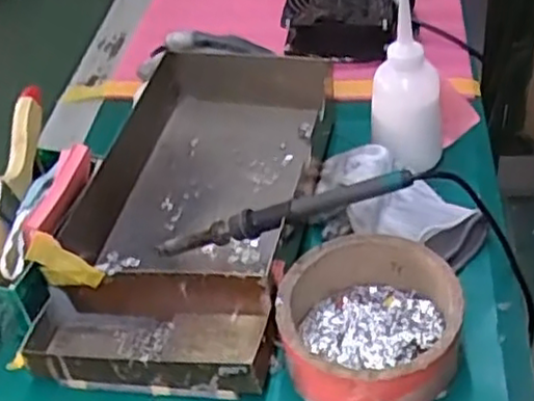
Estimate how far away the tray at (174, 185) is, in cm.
59.1
